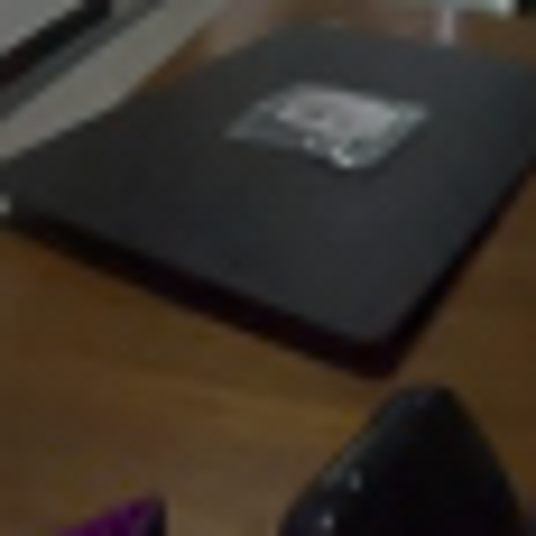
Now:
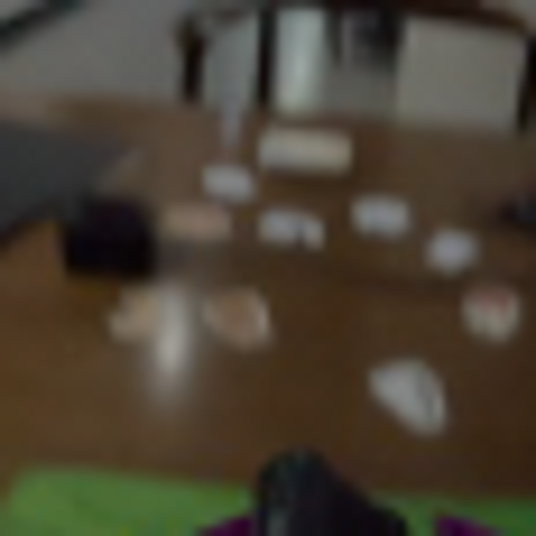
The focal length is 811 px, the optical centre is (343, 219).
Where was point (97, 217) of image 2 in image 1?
out of view
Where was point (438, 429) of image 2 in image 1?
out of view
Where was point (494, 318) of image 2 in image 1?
out of view
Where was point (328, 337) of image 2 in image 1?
out of view
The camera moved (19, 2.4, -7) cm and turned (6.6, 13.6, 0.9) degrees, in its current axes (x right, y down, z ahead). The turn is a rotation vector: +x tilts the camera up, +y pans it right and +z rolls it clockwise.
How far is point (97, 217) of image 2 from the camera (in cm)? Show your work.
Same point in image 1: out of view, so can't triangulate
Depth by eye: about 43.8 cm
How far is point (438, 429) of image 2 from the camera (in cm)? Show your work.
Same point in image 1: out of view, so can't triangulate
Depth by eye: about 35.0 cm
